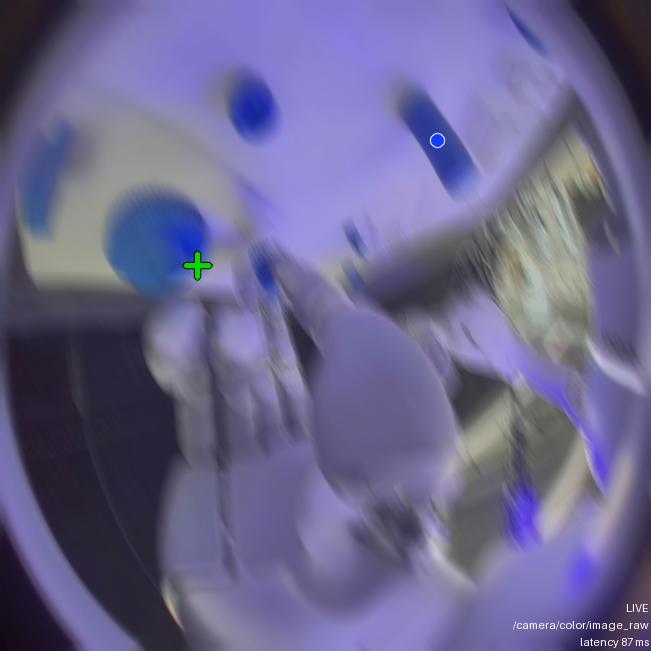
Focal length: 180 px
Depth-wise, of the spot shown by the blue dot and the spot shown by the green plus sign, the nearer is the spot shown by the blue dot.
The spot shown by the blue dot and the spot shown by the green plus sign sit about 14.2 cm from each other.
